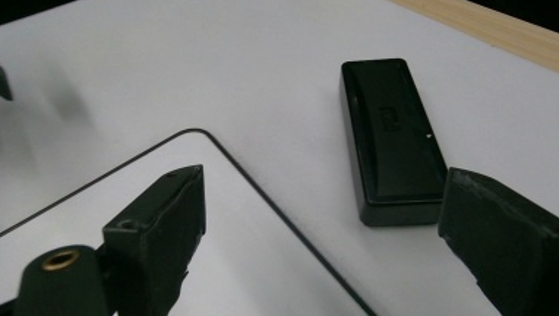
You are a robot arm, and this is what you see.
What depth does the camera see pixel 297,297 at? (in cm)
Answer: Looks like 16.2 cm.
I need to know: is pixel 316,303 nearer the camera than pixel 113,180 is?
Answer: Yes.
What's the spatial distance between pixel 297,297 and pixel 322,252? (in cm)
Answer: I get 2.9 cm.
What's the depth of pixel 322,252 in this frame? (in cm)
Answer: The camera is 17.8 cm from pixel 322,252.
